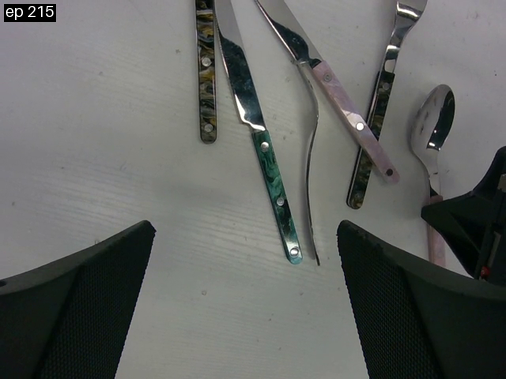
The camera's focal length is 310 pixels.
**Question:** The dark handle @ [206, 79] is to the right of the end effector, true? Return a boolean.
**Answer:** false

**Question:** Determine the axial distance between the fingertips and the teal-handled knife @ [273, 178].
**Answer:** 9.1 cm

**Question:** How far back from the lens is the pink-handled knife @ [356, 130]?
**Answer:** 24.4 cm

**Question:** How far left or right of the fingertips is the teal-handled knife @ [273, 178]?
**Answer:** right: 2.1 cm

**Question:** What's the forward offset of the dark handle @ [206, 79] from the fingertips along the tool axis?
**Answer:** 12.6 cm

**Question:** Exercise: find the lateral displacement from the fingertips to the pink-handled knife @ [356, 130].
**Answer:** right: 8.7 cm

